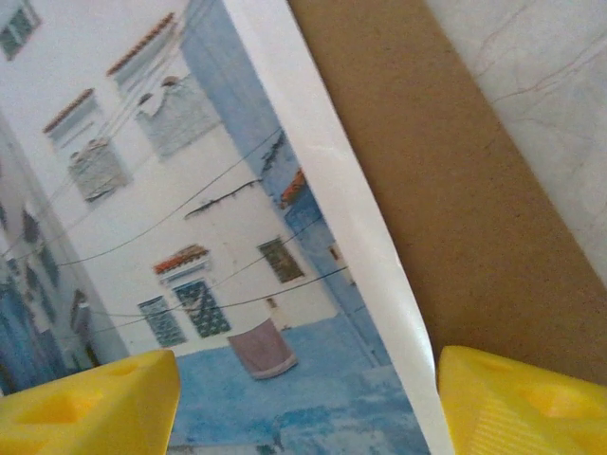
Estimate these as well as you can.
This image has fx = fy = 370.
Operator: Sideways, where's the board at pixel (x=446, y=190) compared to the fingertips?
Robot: It's 3.3 cm right.
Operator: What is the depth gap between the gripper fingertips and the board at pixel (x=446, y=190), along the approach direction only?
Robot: 1.4 cm along the approach axis.
